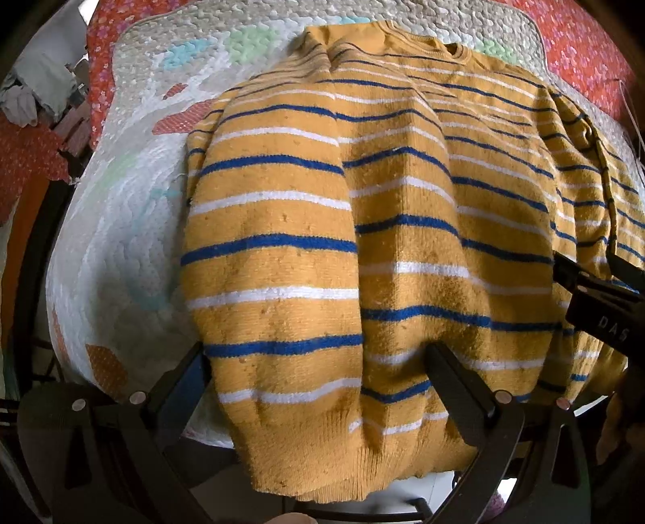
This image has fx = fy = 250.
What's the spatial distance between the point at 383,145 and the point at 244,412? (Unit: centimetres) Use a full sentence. The estimated distance from the point at 244,412 to the point at 383,145 is 14.5cm.
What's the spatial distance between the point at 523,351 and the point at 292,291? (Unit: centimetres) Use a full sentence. The estimated distance from the point at 292,291 to the point at 523,351 is 12.2cm.
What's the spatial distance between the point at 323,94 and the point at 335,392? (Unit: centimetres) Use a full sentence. The estimated distance from the point at 335,392 to the point at 323,94 is 16.3cm.
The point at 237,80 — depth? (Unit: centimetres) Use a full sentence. In this image, the depth of the point at 237,80 is roughly 25.3cm.
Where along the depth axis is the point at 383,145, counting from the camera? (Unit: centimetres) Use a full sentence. The point at 383,145 appears at a camera distance of 11.9cm.
